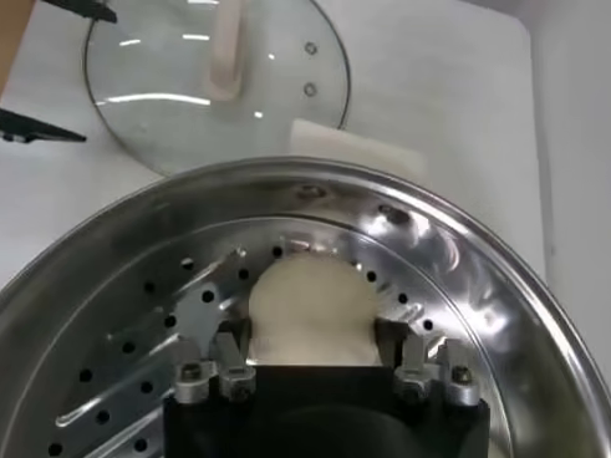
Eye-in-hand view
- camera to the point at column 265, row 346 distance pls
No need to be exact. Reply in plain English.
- Along the camera's viewing axis, the point at column 265, row 346 is 22 centimeters out.
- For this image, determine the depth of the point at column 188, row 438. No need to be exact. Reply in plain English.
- The point at column 188, row 438 is at a depth of 13 centimeters.
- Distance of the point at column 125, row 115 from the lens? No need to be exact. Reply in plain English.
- The range from the camera to the point at column 125, row 115 is 40 centimeters.
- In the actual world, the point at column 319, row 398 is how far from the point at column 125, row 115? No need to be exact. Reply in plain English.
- The direct distance between the point at column 319, row 398 and the point at column 125, row 115 works out to 36 centimeters.
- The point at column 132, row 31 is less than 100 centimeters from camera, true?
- Yes.
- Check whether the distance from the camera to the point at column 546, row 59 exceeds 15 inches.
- Yes.
